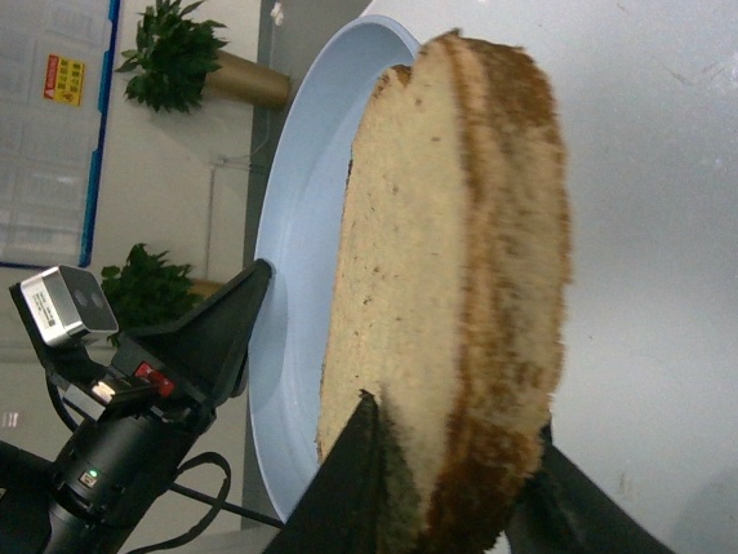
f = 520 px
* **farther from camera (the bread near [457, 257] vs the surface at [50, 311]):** surface at [50, 311]
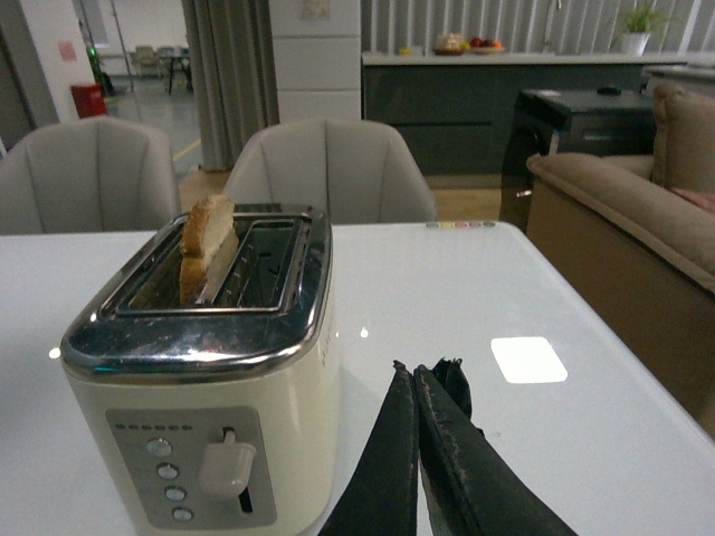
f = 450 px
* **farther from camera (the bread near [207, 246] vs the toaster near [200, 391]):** bread
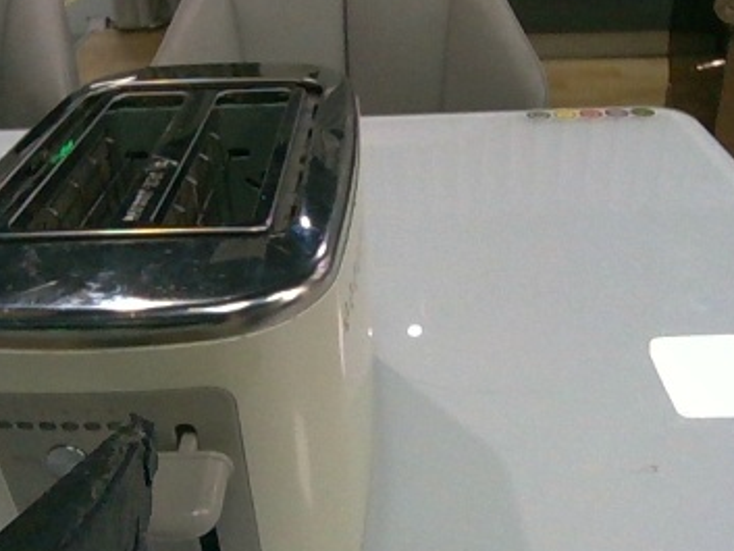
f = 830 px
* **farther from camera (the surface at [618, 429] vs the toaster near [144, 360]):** surface at [618, 429]
